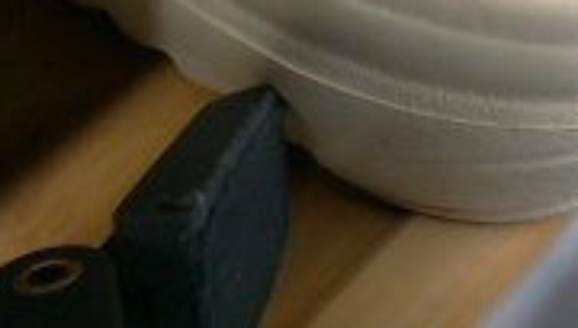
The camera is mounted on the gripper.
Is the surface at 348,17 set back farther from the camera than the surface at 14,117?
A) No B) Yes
A
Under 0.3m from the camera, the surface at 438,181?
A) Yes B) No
A
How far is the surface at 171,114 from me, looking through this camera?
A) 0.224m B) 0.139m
B
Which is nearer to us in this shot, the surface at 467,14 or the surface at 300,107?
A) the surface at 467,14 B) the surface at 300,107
A
